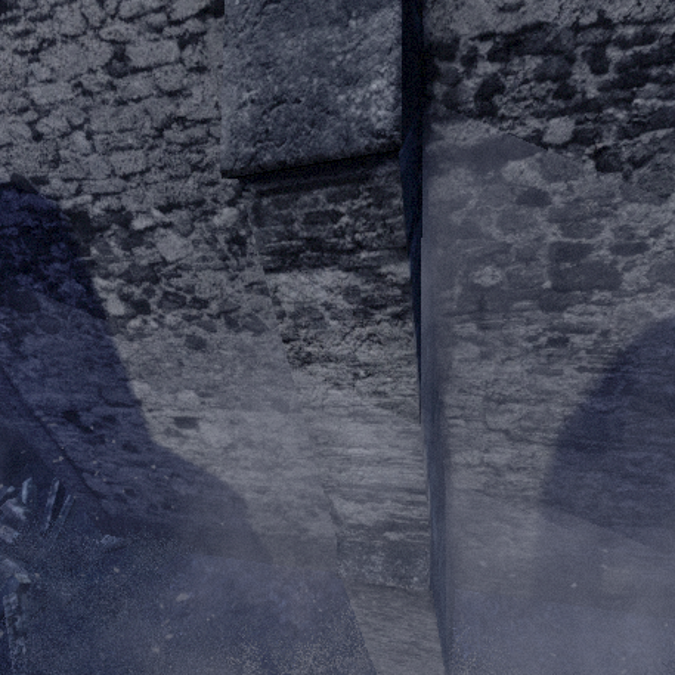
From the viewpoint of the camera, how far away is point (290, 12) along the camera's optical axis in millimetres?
1807

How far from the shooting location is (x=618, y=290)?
9.20 feet

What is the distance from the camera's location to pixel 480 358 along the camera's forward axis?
3.26 m

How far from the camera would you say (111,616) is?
209 inches

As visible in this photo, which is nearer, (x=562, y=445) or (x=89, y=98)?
(x=89, y=98)

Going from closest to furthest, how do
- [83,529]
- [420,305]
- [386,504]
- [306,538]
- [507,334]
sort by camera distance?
[420,305] → [386,504] → [507,334] → [306,538] → [83,529]

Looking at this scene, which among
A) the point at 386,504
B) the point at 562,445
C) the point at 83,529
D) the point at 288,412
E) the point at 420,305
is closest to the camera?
the point at 420,305

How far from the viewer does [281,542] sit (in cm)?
526

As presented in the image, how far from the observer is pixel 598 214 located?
8.54 feet

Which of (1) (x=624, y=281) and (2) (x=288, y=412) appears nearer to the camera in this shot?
(1) (x=624, y=281)

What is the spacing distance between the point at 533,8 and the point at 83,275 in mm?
3317

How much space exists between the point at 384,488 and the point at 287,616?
337 centimetres

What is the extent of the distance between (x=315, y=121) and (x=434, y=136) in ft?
3.52

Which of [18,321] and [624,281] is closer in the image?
[624,281]

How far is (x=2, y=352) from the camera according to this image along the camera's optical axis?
4.43 m

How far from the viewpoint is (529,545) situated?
4278 millimetres

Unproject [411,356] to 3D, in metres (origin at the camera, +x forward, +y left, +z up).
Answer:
(2.16, -0.33, -0.10)

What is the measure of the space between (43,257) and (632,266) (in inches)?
159

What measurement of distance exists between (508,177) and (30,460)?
8.62 m

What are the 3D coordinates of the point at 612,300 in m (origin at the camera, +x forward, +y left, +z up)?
(2.84, -1.59, 0.20)

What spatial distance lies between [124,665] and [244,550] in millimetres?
1722

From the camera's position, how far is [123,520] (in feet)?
19.2

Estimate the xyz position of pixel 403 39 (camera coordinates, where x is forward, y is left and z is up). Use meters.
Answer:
(1.71, -0.22, 1.01)
